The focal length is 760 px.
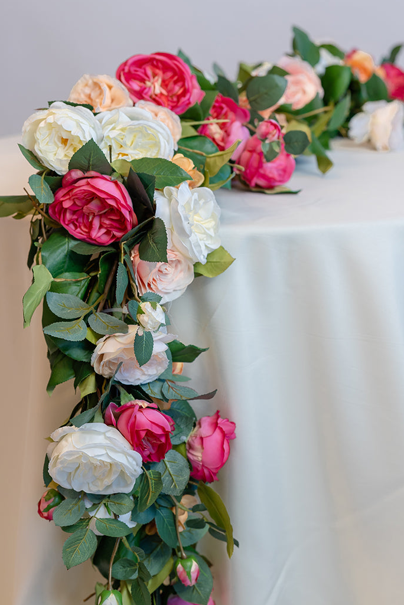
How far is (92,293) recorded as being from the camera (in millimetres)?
820

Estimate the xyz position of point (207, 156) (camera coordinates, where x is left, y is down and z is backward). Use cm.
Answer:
(-1, -19, -100)

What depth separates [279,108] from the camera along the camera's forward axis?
4.46 feet

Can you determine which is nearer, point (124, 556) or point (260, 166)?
point (124, 556)

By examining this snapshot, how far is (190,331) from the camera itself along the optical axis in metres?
0.89

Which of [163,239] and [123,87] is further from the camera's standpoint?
[123,87]

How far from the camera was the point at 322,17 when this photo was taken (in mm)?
2473

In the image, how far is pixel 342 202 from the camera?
100 cm

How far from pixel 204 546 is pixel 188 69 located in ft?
2.11

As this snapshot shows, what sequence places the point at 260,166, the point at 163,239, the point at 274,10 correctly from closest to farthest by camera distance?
the point at 163,239, the point at 260,166, the point at 274,10

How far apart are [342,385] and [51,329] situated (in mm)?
357

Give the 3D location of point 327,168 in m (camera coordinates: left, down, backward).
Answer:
(-0.20, -0.21, -1.23)

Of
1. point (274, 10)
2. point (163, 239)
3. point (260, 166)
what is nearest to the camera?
point (163, 239)

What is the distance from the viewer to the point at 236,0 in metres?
2.45

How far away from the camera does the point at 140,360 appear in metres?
0.75

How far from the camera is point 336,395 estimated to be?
905 millimetres

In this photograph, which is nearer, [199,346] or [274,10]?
[199,346]

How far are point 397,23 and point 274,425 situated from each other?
1.94m

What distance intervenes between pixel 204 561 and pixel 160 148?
503 mm

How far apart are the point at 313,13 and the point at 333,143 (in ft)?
3.59

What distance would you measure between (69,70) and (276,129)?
1524mm

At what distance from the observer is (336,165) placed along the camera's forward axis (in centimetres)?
131

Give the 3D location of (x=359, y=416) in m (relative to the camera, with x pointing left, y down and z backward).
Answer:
(-0.19, 0.14, -0.91)
